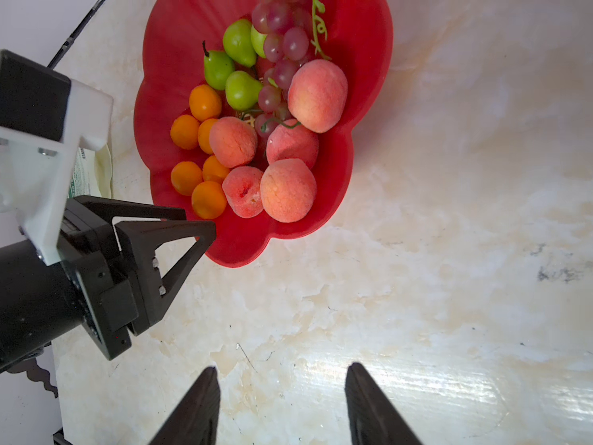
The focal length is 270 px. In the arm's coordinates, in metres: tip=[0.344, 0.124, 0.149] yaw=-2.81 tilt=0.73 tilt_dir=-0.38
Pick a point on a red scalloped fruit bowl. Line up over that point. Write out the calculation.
Red scalloped fruit bowl: at (185, 22)
Where the gripper would land: (378, 293)
Offset right in the picture ≈ -0.165 m
Offset up in the picture ≈ 0.229 m
Picture right, in the arm's axes = (cos(yaw), sin(yaw)) = (cos(-2.81), sin(-2.81)) = (-0.946, -0.326)
Picture up, in the arm's axes = (-sin(yaw), cos(yaw)) = (0.326, -0.946)
Move = offset right * picture right + offset up * picture up = -0.165 * (-0.946, -0.326) + 0.229 * (0.326, -0.946) = (0.231, -0.163) m
Goal = tip + move = (0.344, 0.124) + (0.231, -0.163) = (0.575, -0.039) m
Distance to move = sqrt(0.231^2 + (-0.163)^2) = 0.283 m
Lined up to begin with (within 0.02 m)? 0.283 >= 0.02, so no
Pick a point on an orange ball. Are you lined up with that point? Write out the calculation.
Orange ball: at (185, 126)
Where the gripper would land: (378, 293)
Offset right in the picture ≈ -0.175 m
Offset up in the picture ≈ 0.141 m
Picture right, in the arm's axes = (cos(yaw), sin(yaw)) = (cos(-2.81), sin(-2.81)) = (-0.946, -0.326)
Picture up, in the arm's axes = (-sin(yaw), cos(yaw)) = (0.326, -0.946)
Move = offset right * picture right + offset up * picture up = -0.175 * (-0.946, -0.326) + 0.141 * (0.326, -0.946) = (0.212, -0.076) m
Goal = tip + move = (0.344, 0.124) + (0.212, -0.076) = (0.556, 0.048) m
Distance to move = sqrt(0.212^2 + (-0.076)^2) = 0.225 m
Lined up (within 0.02 m)? 0.225 >= 0.02, so no
